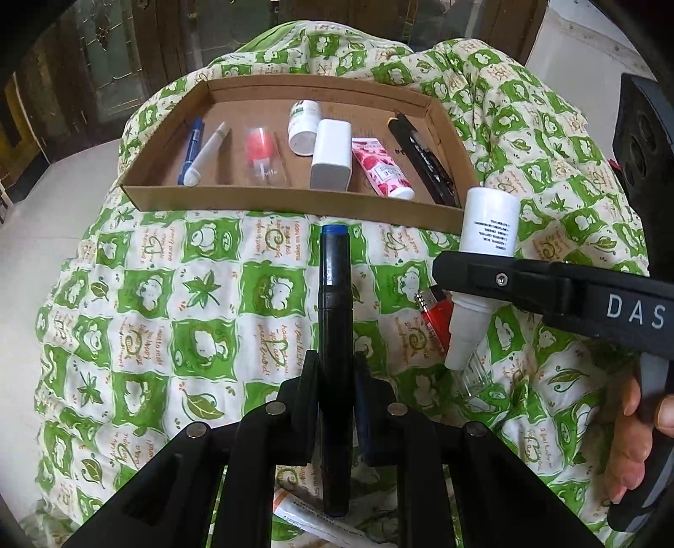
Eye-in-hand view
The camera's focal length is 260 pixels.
Question: From where the camera sits, does point (219, 445) lie nearer than point (322, 298)?
Answer: Yes.

Question: Depth estimate for point (300, 445), please.
Answer: 0.065 meters.

Question: What's the range from the camera to point (229, 367)?
Answer: 0.136 meters.

Question: From where this photo was taken, how far away is point (332, 111)?
Answer: 0.255 meters.

Question: what depth is point (298, 220) at
Answer: 0.188 meters.

Question: How far is point (376, 100) from me, looking through this camera?
Answer: 0.262 meters.

Question: need distance point (332, 111) to point (322, 298)
Answer: 0.261 meters.

